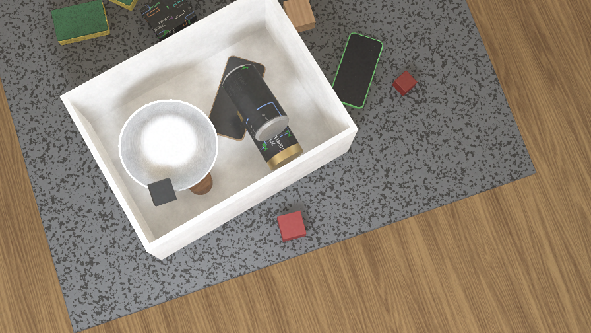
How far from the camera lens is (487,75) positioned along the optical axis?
149.2 cm

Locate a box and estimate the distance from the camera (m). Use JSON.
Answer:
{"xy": [167, 16], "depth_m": 1.465}

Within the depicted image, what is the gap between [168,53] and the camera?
1.344 metres

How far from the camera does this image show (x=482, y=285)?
7.340 feet

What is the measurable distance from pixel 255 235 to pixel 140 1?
0.509 metres

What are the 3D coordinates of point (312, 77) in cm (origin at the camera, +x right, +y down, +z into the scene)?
(3.1, -15.5, 134.7)

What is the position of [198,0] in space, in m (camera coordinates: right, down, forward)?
(-0.189, -0.322, 1.502)

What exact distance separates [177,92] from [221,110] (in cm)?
9.2

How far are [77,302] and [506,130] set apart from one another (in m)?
0.859

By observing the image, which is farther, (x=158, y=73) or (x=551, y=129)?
(x=551, y=129)

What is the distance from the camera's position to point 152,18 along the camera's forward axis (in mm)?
1463

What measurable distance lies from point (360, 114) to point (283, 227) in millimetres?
269

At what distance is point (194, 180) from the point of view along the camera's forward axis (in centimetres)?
137.4

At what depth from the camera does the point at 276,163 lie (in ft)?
4.425

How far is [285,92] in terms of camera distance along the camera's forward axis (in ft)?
4.819

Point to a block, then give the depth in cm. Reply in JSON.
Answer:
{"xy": [404, 83], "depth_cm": 145.1}

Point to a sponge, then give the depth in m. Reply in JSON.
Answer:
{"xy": [80, 22], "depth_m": 1.456}

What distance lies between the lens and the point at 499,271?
2.247 meters

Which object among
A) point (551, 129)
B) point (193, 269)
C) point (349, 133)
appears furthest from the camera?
point (551, 129)

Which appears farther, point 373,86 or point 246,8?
point 373,86
